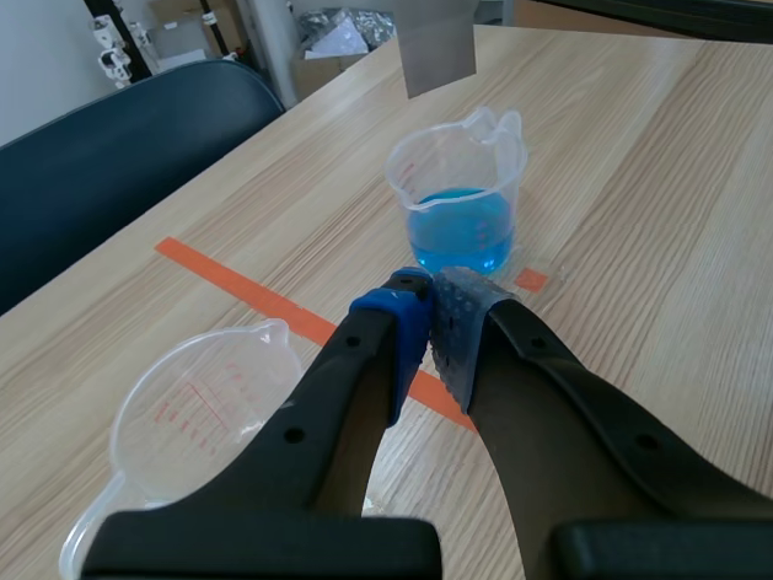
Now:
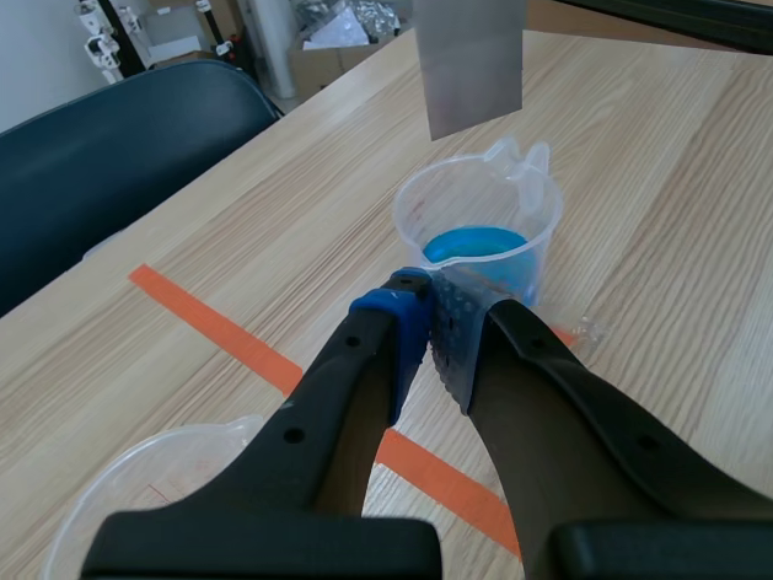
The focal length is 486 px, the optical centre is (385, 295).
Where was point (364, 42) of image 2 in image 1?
[363, 50]
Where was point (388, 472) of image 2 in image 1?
hidden
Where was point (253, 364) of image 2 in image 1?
[268, 311]
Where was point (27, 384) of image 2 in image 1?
[71, 335]
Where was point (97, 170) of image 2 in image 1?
[122, 160]
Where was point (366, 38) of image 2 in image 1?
[366, 47]
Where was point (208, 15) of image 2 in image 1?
[214, 28]
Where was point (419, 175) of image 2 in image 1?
[408, 140]
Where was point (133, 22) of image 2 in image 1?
[142, 37]
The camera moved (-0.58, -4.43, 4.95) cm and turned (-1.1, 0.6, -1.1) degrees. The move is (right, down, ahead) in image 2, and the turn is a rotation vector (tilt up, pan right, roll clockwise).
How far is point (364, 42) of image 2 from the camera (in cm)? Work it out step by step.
Match in image 1: (363, 50)
Lens distortion: small
With the camera's turn undone = (363, 50) rotated by (1.1, -0.6, 1.1) degrees = (363, 38)
Shift in y = 38 - 42 = -4 px, too small to triangulate
Estimated depth ≈ 198.5 cm
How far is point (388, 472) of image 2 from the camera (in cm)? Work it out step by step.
Match in image 1: hidden, so can't triangulate
Estimated depth ≈ 26.4 cm
